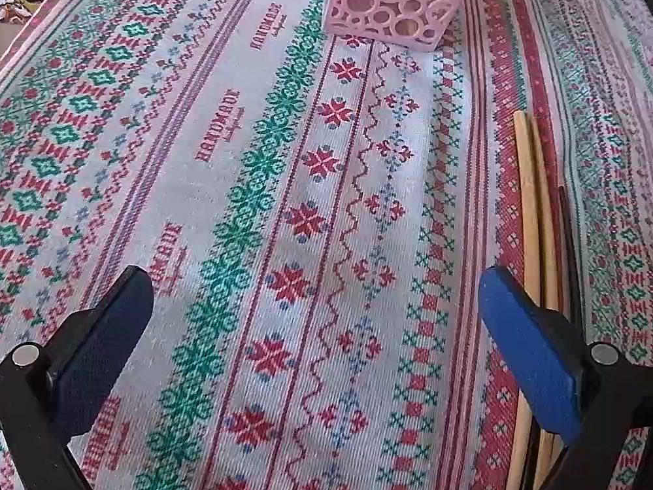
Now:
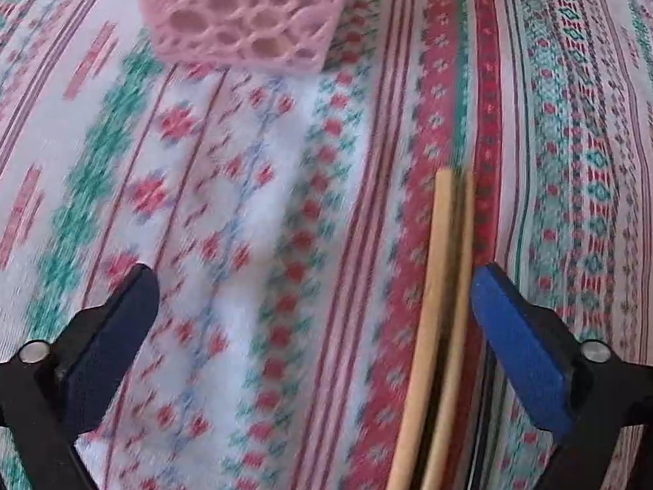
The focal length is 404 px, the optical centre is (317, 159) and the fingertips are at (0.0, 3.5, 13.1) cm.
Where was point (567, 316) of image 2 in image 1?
[610, 218]
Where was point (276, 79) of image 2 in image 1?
[406, 51]
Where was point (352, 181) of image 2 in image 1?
[465, 114]
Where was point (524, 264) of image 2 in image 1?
[576, 180]
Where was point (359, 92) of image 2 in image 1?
[458, 64]
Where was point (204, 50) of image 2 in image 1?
[362, 25]
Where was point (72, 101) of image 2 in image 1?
[259, 49]
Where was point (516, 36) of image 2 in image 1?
[547, 41]
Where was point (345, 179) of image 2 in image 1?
[460, 113]
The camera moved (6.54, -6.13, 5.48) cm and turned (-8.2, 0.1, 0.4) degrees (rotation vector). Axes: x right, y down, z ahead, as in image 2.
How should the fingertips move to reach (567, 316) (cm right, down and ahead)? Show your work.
In image 1: (610, 218)
Lens distortion: too large to triangulate
Depth by eye ~ 13.7 cm
Right of the camera ~ 10.5 cm
Down from the camera ~ 6.6 cm
Offset = (right, down, depth) - fingertips = (10.5, 6.6, 13.7) - (0.0, 3.5, 13.1) = (10.5, 3.1, 0.6) cm
If I closed now, would that point be between the fingertips? no
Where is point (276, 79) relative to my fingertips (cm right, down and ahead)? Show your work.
In image 1: (406, 51)
Lens distortion: small
Corrected for the turn = (406, 51) rotated by (8.2, -0.1, -0.4) degrees = (409, -14)
Shift in x = 409 - 276 = 133 px
Pixels from centre = 409 - 317 = 92 px
Depth = (focal length * move right - pixels from centre * move ahead) / shift = (404 * 6.54 - 92 * 5.48) / 133 = (2642.16 - 504.16) / 133 = 2138 / 133 = 16.1 cm
Right of the camera = (x - centre x) * depth / focal length = (276 - 317) * 16.1 / 404 = -1.6 cm
Down from the camera = (y - centre y) * depth / focal length = (79 - 159) * 16.1 / 404 = -3.2 cm
Offset = (right, down, depth) - fingertips = (-1.6, -3.2, 16.1) - (0.0, 3.5, 13.1) = (-1.6, -6.7, 3.0) cm
If I closed now, would that point be between the fingertips? no
